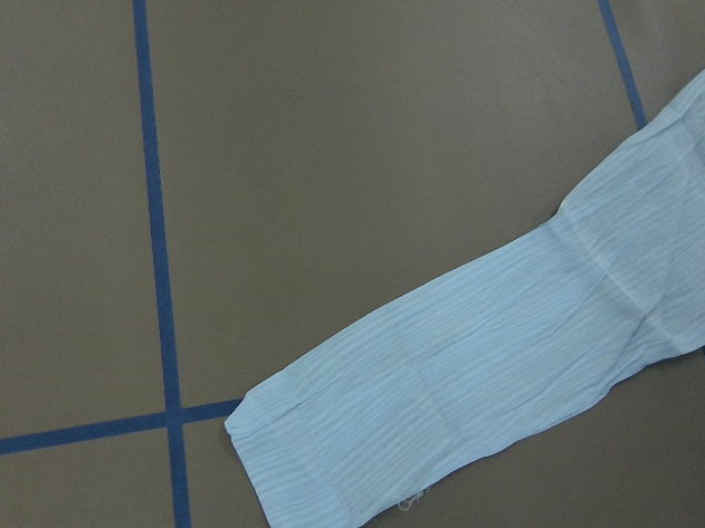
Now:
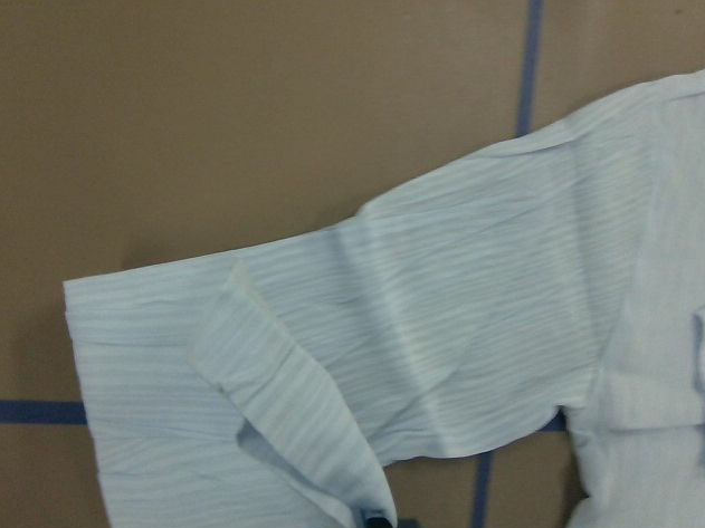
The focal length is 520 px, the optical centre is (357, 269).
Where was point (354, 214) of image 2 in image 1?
[557, 212]
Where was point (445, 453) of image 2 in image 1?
[680, 351]
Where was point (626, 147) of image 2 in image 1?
out of view
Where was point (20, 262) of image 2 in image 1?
[381, 296]
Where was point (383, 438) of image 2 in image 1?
[630, 352]
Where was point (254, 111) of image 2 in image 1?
[472, 169]
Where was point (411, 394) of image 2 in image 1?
[638, 316]
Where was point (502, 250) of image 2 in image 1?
[662, 205]
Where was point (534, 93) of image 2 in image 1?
[641, 96]
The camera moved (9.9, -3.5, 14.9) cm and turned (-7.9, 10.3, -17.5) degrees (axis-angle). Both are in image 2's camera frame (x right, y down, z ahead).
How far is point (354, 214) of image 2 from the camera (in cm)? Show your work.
Same point in image 1: (557, 212)
Lens distortion: small
With the camera's turn undone = (557, 212) rotated by (7.9, -10.3, 17.5) degrees = (477, 191)
Disparity in x = 477 - 354 = 123 px
Pixels from centre = 477 - 357 = 120 px
Depth = (focal length * move right - pixels from centre * move ahead) / disparity = (520 * 9.9 - 120 * 14.9) / 123 = (5148 - 1788) / 123 = 3360 / 123 = 27.3 cm
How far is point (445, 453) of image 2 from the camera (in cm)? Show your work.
Same point in image 1: (680, 351)
Lens distortion: small
With the camera's turn undone = (680, 351) rotated by (7.9, -10.3, 17.5) degrees = (534, 346)
Disparity in y = 346 - 453 = -107 px
Pixels from centre = 346 - 269 = 77 px
Depth = (focal length * move down - pixels from centre * move ahead) / disparity = (520 * (-3.5) - 77 * 14.9) / (-107) = (-1820 - 1147.3) / (-107) = -2967.3 / (-107) = 27.7 cm
